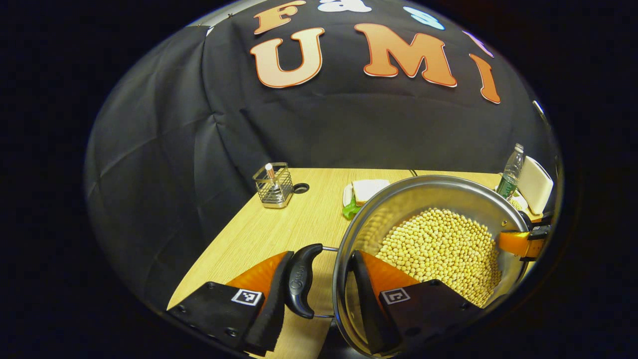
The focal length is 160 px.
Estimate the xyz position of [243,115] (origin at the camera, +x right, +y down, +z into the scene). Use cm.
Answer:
(-32.1, -32.2, 59.0)

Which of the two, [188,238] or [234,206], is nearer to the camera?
[188,238]

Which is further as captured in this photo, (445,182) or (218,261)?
(218,261)

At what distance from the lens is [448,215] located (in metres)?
0.165

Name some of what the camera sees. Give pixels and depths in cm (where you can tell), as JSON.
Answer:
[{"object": "steel pot", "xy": [398, 199], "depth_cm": 16.9}, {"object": "sandwich plate", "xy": [366, 192], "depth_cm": 38.8}, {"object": "wire basket", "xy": [273, 186]}, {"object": "black loop handle", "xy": [298, 286], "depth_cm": 8.6}]

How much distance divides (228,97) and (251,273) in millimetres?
744

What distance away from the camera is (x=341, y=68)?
1.321 ft

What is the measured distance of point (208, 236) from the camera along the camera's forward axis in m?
0.563

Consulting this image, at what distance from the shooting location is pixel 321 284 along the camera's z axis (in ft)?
0.736

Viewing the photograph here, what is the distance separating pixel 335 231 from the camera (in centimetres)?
33.6

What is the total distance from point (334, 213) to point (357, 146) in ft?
1.077

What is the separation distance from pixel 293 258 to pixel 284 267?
1.5 centimetres

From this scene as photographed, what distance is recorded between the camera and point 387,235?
174 mm

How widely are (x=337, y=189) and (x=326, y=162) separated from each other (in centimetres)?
21.2

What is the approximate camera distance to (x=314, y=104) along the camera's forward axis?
0.515 meters

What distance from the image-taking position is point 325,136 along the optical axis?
0.588m

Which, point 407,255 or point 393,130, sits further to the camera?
point 393,130

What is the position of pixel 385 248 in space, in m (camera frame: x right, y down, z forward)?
(0.080, 0.091, 0.160)
